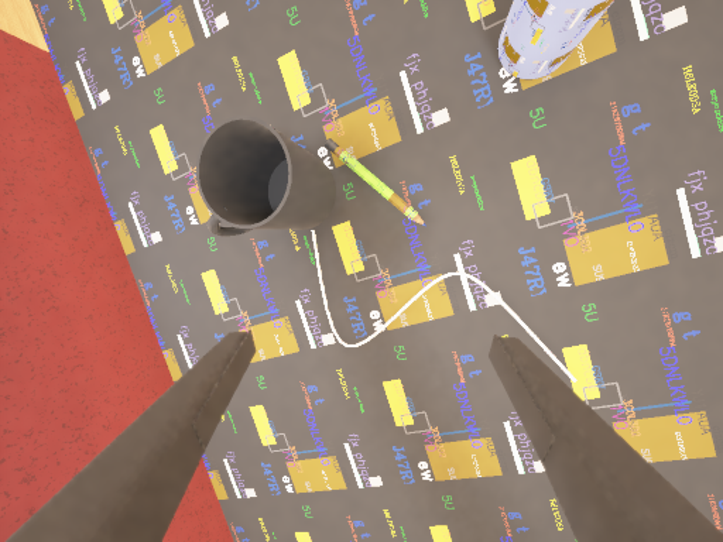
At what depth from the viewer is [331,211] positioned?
33.3 centimetres

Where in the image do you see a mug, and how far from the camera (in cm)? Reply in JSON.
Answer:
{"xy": [259, 179], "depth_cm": 32.3}

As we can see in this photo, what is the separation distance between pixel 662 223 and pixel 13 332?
0.77m

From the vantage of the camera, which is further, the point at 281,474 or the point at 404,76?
the point at 281,474

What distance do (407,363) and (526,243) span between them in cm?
19.1

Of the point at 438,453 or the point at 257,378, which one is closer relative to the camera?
the point at 438,453

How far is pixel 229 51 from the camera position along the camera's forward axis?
33.6 cm

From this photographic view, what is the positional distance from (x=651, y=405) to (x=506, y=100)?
34.9cm

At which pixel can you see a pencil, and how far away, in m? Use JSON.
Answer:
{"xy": [373, 181], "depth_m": 0.308}

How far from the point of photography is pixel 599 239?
27.6 centimetres

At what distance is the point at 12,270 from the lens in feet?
1.26

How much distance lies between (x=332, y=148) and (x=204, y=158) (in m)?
0.13

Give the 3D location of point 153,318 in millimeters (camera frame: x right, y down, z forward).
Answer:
(-317, 72, 420)

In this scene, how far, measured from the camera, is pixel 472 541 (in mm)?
352

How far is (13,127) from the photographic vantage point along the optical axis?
428mm

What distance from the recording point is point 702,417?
27.8cm

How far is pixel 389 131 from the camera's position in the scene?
0.31 meters

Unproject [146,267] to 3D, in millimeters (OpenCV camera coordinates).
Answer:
(-320, -5, 410)
